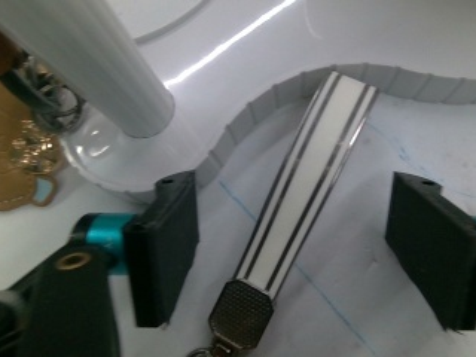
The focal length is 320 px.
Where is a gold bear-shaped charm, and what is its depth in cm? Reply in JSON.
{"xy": [3, 149], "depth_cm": 10.8}
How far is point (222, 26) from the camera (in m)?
0.115
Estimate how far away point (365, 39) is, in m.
0.109
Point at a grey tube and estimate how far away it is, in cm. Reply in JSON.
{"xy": [87, 60], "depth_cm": 6.9}
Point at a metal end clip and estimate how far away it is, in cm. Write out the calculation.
Pixel: (241, 313)
Endpoints: (210, 315), (258, 340)
Span in pixels = √((258 − 210)² + (340 − 315)²) = 54 px
Physical span ≈ 1.5 cm
Distance from the camera = focal length × physical span ÷ span in pixels = 320 × 1.5 ÷ 54 = 8.9 cm
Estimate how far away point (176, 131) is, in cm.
10.5
